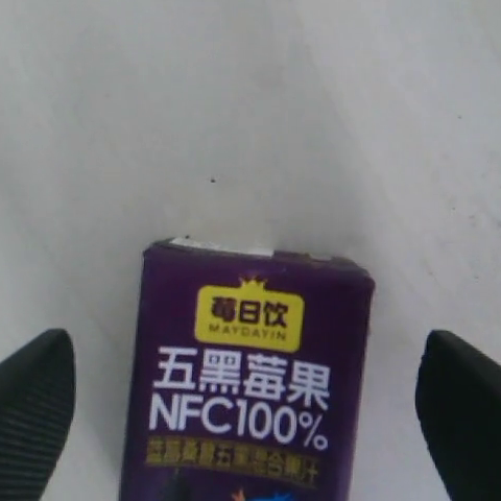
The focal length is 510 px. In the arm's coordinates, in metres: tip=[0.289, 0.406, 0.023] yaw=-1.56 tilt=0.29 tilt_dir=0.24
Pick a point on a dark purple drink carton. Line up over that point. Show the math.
Dark purple drink carton: pixel (248, 376)
Where the gripper would land: (250, 364)
Offset right in the picture: about 0.001 m
Offset up in the picture: about 0.002 m
Picture right, in the arm's axes = (cos(yaw), sin(yaw)) = (cos(-1.56), sin(-1.56)) = (0.011, -1.000)
Picture up, in the arm's axes = (-sin(yaw), cos(yaw)) = (1.000, 0.011)
Move = offset right * picture right + offset up * picture up = 0.001 * (0.011, -1.000) + 0.002 * (1.000, 0.011) = (0.002, -0.001) m
New position = tip + move = (0.289, 0.406) + (0.002, -0.001) = (0.291, 0.405) m
Length of the move = sqrt(0.002^2 + (-0.001)^2) = 0.002 m
Lined up already (within 0.02 m)? 0.002 < 0.02, so yes
